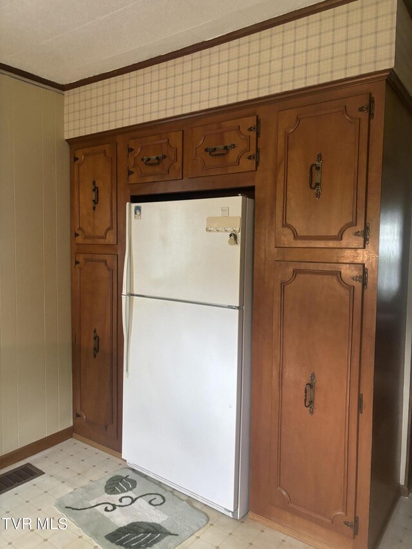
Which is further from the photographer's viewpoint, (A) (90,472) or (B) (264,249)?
(A) (90,472)

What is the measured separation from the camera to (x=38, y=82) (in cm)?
272

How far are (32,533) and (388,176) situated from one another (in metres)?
2.41

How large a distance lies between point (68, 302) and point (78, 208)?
684 millimetres

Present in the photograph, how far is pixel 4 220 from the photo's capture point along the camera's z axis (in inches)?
102

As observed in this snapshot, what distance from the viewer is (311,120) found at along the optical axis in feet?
6.17

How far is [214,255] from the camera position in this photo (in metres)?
2.08

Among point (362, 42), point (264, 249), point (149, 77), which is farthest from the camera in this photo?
point (149, 77)

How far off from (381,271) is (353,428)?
2.32 feet

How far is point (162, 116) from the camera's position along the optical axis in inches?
93.7

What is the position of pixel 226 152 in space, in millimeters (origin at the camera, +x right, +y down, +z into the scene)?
(109, -634, 2150)

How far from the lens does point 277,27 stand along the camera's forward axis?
193 centimetres

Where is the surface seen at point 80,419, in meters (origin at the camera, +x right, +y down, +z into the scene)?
(-0.91, 1.05, 2.99)

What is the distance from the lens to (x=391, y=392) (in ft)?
6.86

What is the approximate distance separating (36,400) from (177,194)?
1695mm

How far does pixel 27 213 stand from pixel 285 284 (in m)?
1.77

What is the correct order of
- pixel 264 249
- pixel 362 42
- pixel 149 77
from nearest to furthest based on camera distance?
pixel 362 42 < pixel 264 249 < pixel 149 77

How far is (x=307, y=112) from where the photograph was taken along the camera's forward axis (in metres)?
1.89

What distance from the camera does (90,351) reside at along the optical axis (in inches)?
114

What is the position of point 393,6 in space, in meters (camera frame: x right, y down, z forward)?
(0.74, -1.06, 1.64)

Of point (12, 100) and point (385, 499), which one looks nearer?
point (385, 499)

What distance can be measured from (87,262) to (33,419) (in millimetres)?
1126

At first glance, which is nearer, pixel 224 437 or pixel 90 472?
pixel 224 437
